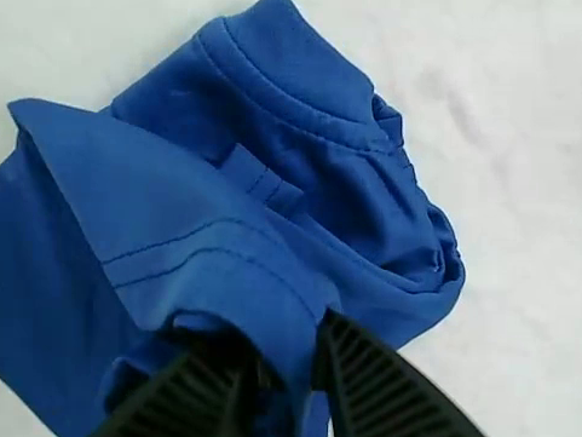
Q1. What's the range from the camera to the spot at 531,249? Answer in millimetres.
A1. 191 mm

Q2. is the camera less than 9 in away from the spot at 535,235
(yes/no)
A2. yes

